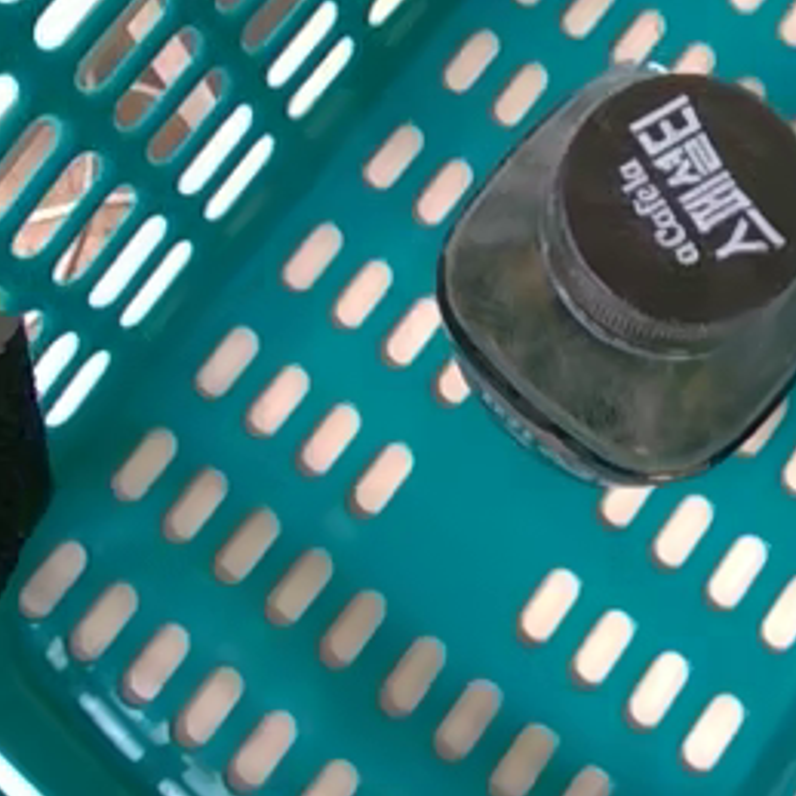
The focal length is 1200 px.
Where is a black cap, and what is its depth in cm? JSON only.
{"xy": [683, 219], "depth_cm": 17.2}
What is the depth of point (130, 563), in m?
0.317
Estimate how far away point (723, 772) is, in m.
0.309
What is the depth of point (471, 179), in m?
0.347
